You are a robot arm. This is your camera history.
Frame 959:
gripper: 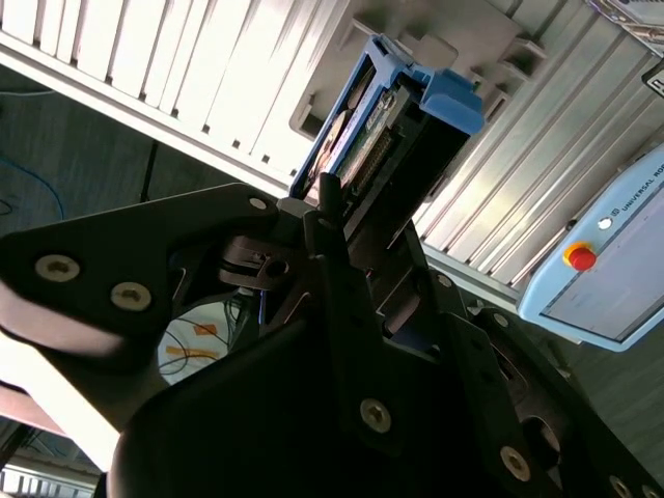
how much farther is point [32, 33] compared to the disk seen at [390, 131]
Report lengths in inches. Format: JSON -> {"estimate_in": 12.4}
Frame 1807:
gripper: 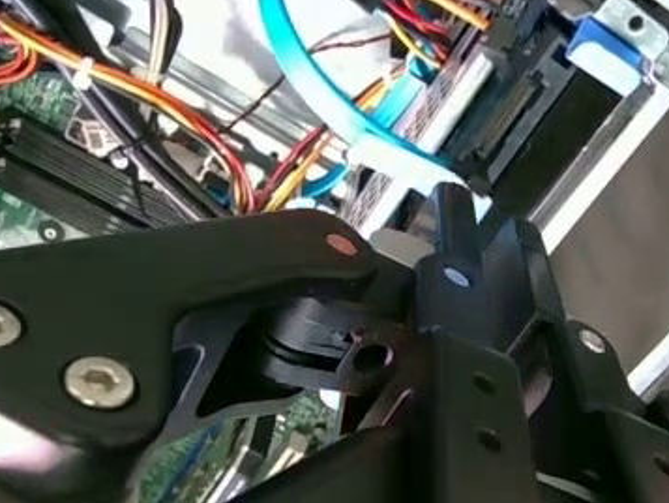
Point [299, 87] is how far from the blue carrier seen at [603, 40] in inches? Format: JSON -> {"estimate_in": 2.6}
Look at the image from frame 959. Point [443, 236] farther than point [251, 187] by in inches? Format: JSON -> {"estimate_in": 17.8}
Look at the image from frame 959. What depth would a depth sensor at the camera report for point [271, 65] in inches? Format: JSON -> {"estimate_in": 18.1}
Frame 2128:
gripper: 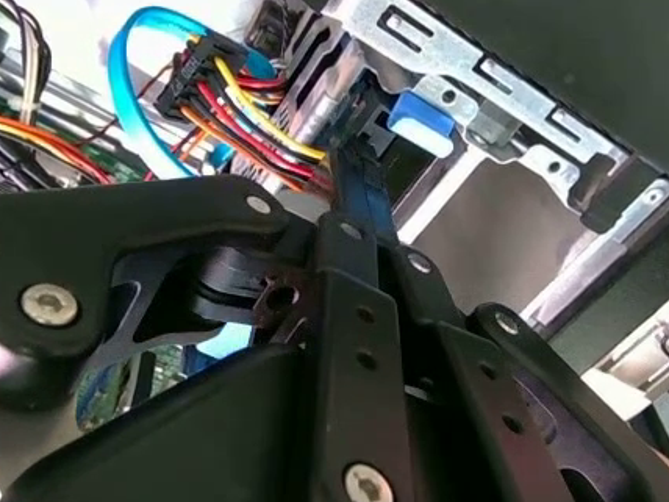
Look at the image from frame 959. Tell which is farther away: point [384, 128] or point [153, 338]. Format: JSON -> {"estimate": "point [384, 128]"}
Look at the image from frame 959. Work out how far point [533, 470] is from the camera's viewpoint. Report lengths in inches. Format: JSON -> {"estimate_in": 2.8}
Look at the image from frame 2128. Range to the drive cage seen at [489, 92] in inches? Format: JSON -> {"estimate_in": 5.5}
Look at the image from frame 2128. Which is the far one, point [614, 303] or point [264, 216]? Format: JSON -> {"estimate": "point [614, 303]"}
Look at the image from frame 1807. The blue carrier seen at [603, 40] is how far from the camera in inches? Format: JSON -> {"estimate_in": 6.2}
